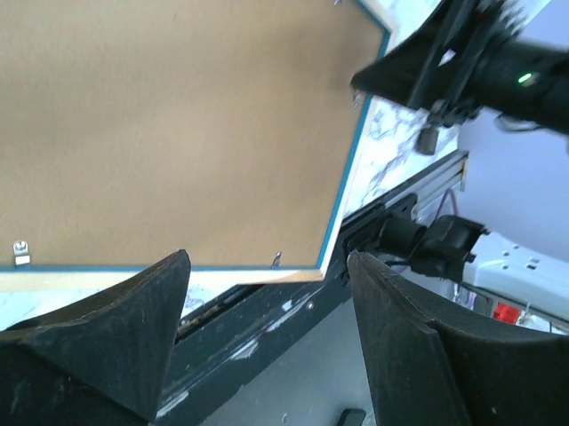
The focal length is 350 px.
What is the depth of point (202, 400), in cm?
39.5
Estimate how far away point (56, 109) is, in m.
0.227
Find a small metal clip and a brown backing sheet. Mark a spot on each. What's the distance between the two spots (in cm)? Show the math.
Small metal clip: pixel (22, 257), depth ≈ 23.7 cm
Brown backing sheet: pixel (169, 124), depth ≈ 28.2 cm
Gap across the image ≈ 13.5 cm
Depth gap = 28.2 - 23.7 = 4.5 cm
Total distance = √(gap across the image² + depth gap²) = √(13.5² + 4.5²) = 14.2 cm
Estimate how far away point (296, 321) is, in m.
0.481
